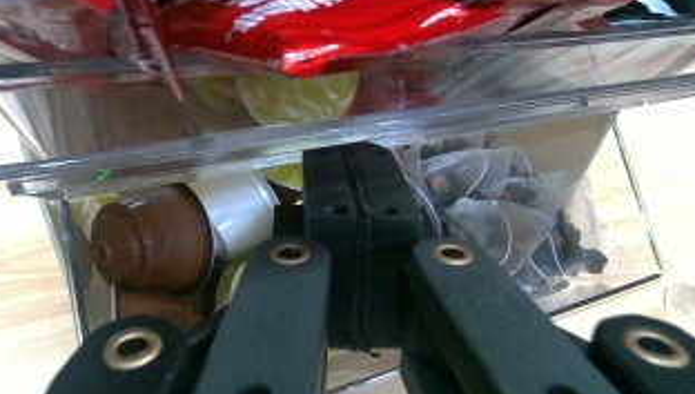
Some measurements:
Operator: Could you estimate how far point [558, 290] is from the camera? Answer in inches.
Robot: 9.8
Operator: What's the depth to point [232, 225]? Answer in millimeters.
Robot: 198
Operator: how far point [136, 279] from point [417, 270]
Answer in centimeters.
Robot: 13.8
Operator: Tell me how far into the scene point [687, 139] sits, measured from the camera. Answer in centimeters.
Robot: 46.9
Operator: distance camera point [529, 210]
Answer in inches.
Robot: 9.9
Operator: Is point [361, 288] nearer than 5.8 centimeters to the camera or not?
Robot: no
